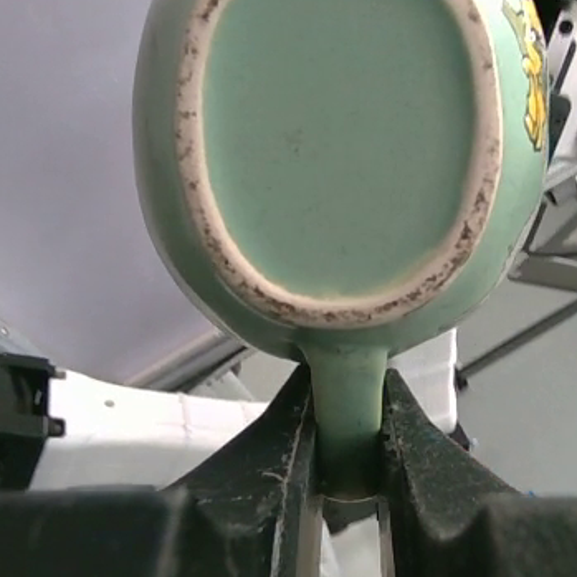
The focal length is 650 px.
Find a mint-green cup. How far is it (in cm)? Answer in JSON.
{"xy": [343, 81], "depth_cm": 9.4}
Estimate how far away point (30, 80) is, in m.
0.538
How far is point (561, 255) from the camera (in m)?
0.627
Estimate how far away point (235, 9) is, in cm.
9.2
